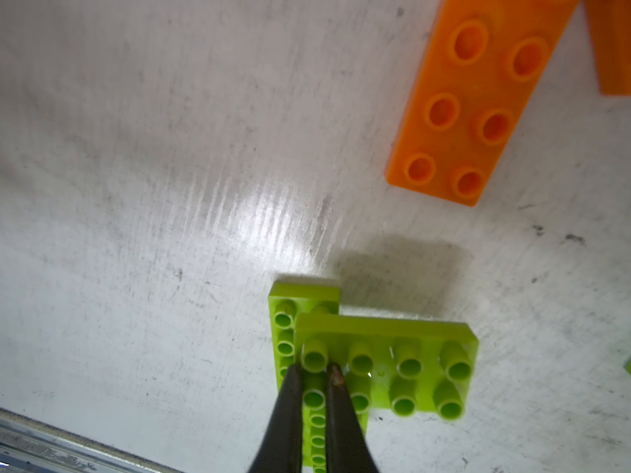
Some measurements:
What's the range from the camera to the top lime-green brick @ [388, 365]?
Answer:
The camera is separated from the top lime-green brick @ [388, 365] by 97 mm.
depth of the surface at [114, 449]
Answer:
From the viewpoint of this photo, the surface at [114, 449] is 207 mm away.
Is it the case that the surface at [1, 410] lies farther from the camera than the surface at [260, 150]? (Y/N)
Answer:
Y
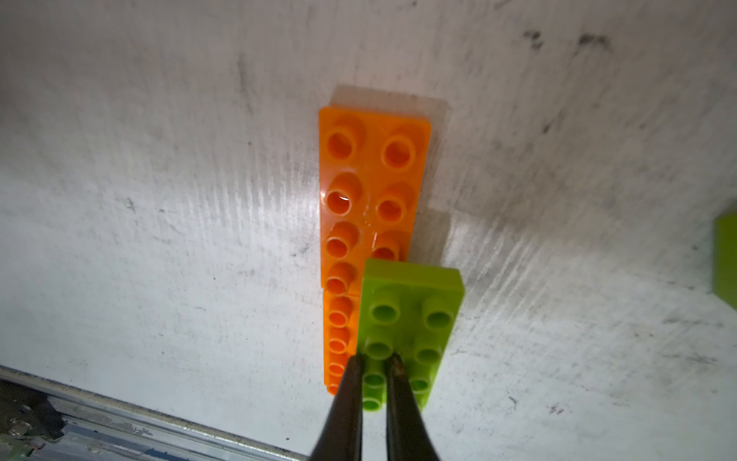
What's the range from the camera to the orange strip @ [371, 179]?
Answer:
The camera is separated from the orange strip @ [371, 179] by 79 mm.
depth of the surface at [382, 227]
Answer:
From the viewpoint of this photo, the surface at [382, 227] is 85 mm away.
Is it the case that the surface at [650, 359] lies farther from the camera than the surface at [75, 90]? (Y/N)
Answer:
Y
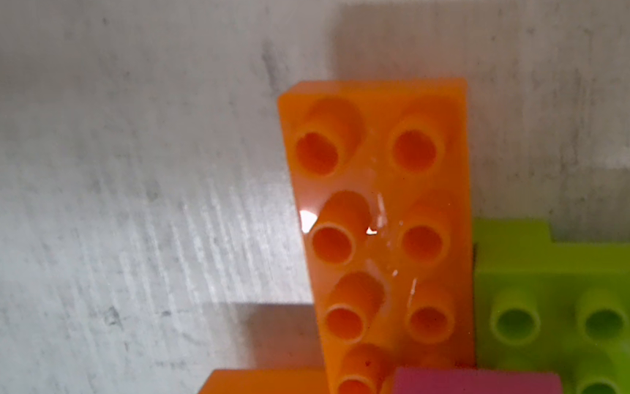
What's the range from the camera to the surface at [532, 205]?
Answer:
The camera is separated from the surface at [532, 205] by 102 mm.
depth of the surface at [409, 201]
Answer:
From the viewpoint of this photo, the surface at [409, 201] is 88 mm away.
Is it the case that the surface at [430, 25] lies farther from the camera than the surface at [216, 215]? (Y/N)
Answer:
N
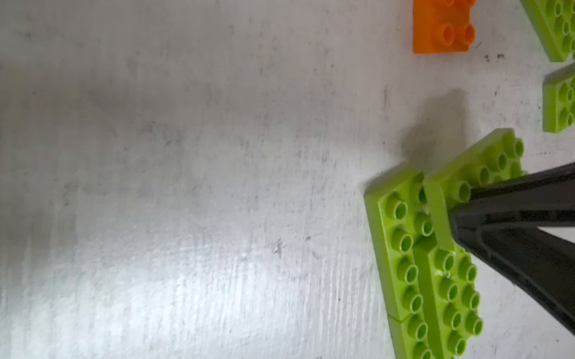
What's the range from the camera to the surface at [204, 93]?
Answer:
The camera is separated from the surface at [204, 93] by 145 mm.
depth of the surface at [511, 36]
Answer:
From the viewpoint of this photo, the surface at [511, 36] is 236 mm away.
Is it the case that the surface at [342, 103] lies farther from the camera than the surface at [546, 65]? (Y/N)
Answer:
N
